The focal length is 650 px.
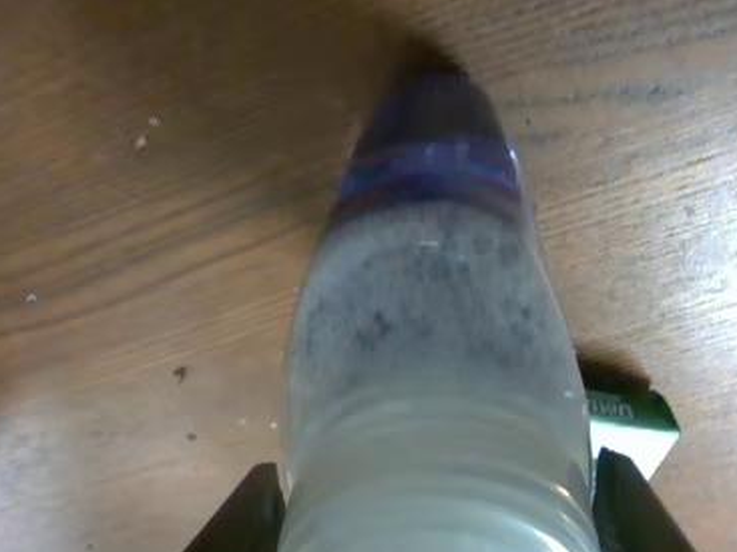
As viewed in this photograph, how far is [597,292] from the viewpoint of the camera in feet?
0.671

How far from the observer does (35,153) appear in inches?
7.63

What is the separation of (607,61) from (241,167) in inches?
4.16

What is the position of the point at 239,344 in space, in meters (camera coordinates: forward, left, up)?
(0.225, 0.043, -0.023)

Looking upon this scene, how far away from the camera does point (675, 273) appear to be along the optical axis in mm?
199

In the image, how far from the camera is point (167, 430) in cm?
25.0

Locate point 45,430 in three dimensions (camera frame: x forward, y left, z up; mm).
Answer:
(254, 123, -59)

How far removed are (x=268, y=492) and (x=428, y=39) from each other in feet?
0.410

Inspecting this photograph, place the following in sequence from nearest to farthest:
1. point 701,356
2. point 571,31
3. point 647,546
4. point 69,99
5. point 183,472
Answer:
point 647,546, point 571,31, point 69,99, point 701,356, point 183,472

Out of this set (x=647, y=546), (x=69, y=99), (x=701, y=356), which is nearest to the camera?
(x=647, y=546)

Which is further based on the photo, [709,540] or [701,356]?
[709,540]

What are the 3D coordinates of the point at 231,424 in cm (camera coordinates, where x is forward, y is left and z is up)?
(24.6, 5.0, -5.5)

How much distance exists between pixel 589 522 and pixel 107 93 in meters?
0.165

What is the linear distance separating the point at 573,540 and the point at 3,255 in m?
0.201

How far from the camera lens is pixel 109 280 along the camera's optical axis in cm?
21.6

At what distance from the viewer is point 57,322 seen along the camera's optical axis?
226 millimetres

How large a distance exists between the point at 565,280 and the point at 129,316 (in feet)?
0.472

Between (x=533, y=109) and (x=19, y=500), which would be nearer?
(x=533, y=109)

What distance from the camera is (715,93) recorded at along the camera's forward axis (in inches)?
6.66

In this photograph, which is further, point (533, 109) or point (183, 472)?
point (183, 472)

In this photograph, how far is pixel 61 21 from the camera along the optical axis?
173 mm

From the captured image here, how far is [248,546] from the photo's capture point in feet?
0.248

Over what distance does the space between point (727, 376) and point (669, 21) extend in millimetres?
124
